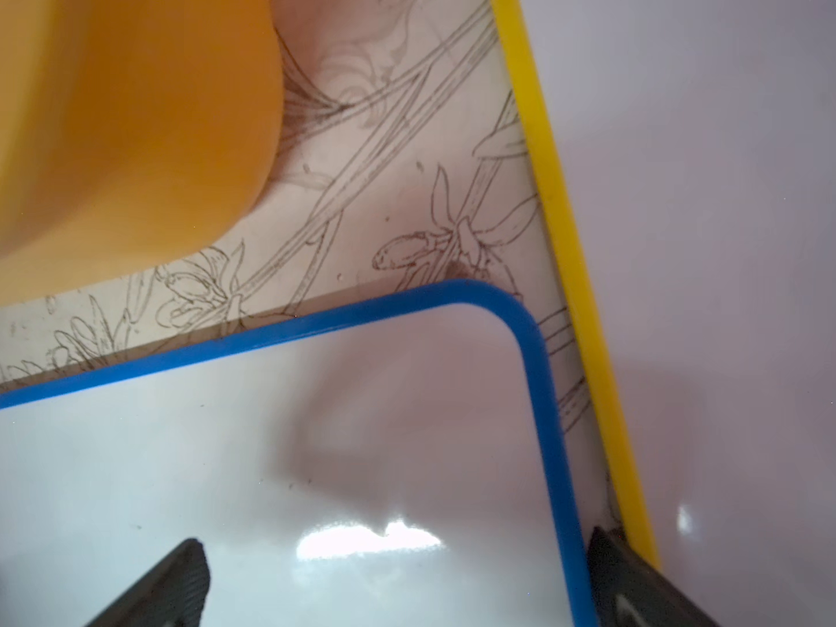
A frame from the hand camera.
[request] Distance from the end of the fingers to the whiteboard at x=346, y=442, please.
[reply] ~3 cm
